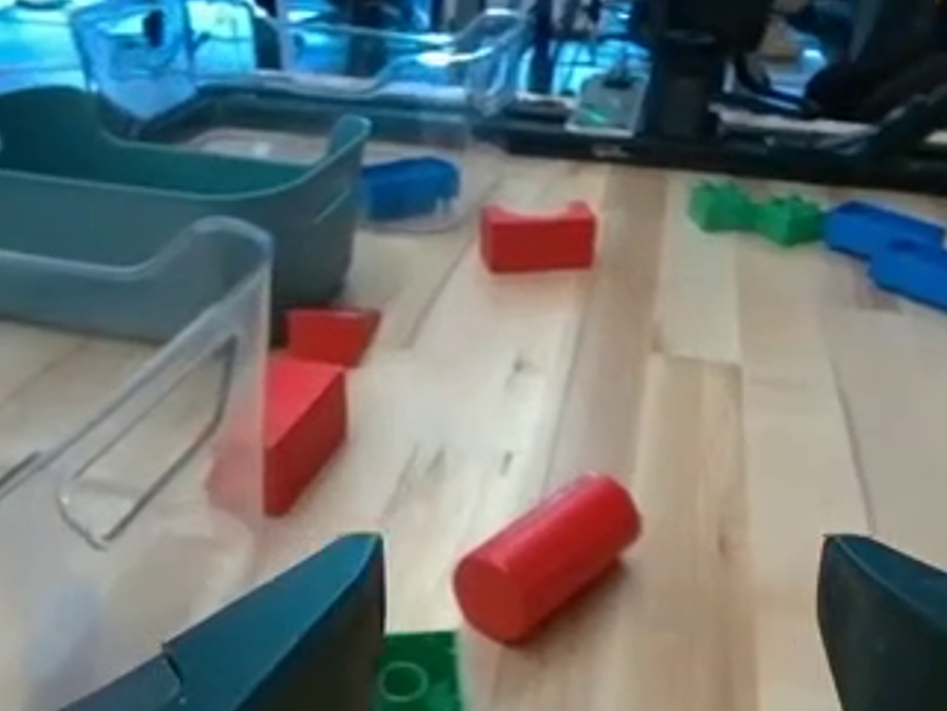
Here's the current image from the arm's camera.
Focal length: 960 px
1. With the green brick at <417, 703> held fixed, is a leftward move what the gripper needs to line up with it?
Yes
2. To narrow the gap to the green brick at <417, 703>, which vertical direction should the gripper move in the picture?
Down
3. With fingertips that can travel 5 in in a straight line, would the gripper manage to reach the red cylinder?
No
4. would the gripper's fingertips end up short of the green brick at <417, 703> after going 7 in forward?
No
